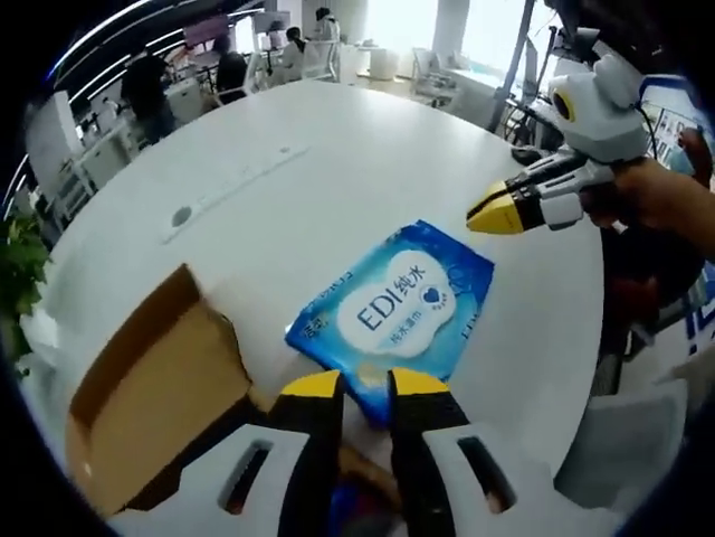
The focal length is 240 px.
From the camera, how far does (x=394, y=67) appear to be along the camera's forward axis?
334.0 cm

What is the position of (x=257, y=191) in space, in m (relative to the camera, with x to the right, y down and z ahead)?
(-0.159, -0.109, 0.308)

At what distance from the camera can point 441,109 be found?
203.1 cm

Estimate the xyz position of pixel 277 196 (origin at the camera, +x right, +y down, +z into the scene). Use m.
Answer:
(-0.123, -0.097, 0.302)

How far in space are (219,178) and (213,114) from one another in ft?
1.68

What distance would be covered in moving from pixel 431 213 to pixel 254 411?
287 mm

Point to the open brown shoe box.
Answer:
(145, 392)

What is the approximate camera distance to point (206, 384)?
156 mm

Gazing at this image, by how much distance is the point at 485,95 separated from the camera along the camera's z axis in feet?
4.61

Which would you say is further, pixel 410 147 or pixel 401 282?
pixel 410 147

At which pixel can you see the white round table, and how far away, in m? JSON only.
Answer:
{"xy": [335, 157], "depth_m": 0.363}

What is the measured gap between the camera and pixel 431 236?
0.748 ft

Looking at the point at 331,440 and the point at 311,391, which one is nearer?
the point at 331,440

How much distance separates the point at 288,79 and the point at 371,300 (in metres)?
3.02

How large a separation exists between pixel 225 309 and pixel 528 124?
2227 millimetres

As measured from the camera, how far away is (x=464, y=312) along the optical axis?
0.612ft

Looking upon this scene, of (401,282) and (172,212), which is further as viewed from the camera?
(172,212)

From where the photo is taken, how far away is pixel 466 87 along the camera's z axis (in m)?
1.49

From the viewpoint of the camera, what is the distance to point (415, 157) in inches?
14.90
